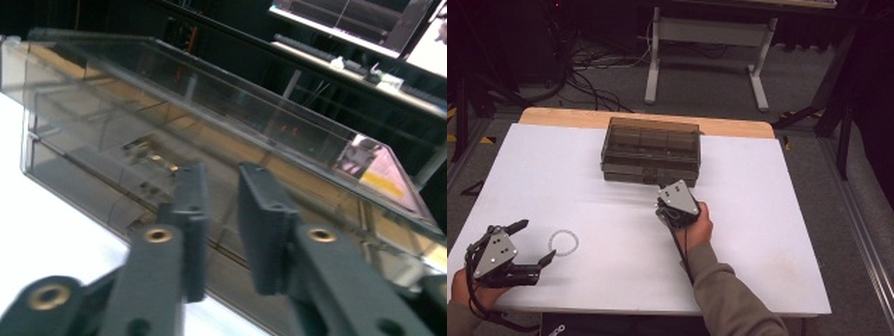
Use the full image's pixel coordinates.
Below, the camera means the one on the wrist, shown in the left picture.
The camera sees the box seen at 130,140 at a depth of 16.3cm.
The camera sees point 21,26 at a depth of 120.7cm.
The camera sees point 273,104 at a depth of 27.0cm.
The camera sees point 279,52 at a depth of 104.5cm.
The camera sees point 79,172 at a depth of 19.3cm.
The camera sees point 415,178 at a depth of 158.9cm.
